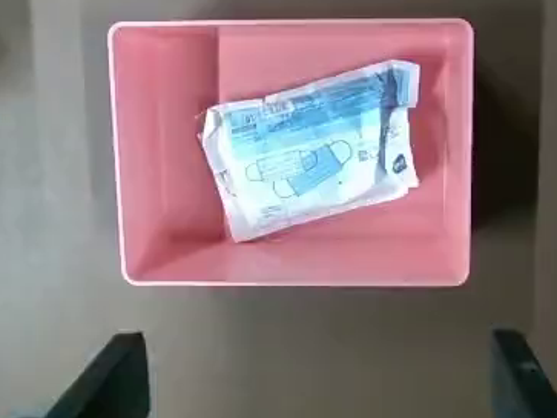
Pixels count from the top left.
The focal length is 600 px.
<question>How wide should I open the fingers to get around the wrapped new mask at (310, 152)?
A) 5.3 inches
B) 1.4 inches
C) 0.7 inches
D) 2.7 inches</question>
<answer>A</answer>
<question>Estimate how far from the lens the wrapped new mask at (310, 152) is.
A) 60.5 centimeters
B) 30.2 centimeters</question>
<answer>A</answer>
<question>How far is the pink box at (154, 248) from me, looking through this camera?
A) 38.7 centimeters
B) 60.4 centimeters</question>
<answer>B</answer>
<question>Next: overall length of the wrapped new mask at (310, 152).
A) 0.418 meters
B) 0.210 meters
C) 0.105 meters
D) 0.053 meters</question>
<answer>B</answer>
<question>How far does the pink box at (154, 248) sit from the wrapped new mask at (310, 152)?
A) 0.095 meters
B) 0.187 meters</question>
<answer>B</answer>
